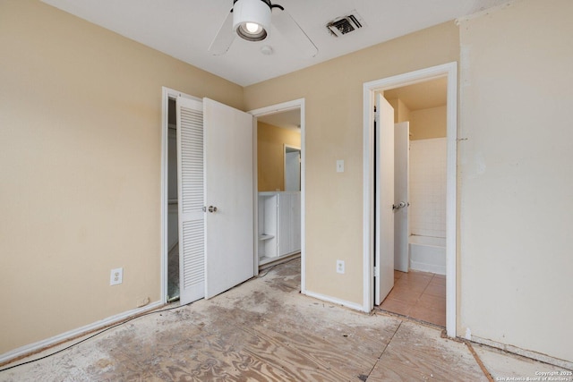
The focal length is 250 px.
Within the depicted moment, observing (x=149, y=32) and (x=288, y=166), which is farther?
(x=288, y=166)

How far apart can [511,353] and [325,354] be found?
122 cm

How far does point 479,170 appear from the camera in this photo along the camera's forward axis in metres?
1.74

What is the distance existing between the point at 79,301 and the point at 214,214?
1.20m

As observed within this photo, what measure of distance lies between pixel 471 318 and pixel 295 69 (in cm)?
264

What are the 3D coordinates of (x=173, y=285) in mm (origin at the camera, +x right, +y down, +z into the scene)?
(-1204, 1009, 2650)

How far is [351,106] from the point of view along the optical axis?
2293mm

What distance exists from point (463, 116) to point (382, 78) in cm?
71

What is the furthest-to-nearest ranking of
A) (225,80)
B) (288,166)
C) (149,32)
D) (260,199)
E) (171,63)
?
(288,166), (260,199), (225,80), (171,63), (149,32)

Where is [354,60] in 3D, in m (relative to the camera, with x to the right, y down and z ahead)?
(0.62, -1.20, 2.28)

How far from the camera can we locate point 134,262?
2.14 m

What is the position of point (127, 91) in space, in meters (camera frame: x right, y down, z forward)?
(-1.33, -0.83, 2.08)

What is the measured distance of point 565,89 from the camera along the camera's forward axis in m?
1.51

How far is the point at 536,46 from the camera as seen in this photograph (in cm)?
158

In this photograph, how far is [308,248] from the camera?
2580 millimetres

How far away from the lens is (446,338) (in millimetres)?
1815

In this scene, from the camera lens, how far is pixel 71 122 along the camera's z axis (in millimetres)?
1802

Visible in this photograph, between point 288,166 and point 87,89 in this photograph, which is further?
point 288,166

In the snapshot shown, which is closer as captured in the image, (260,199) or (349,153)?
(349,153)

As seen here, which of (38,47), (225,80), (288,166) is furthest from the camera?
(288,166)

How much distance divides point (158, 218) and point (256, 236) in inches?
47.3

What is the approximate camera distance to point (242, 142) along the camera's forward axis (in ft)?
9.31

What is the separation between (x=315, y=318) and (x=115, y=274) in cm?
169
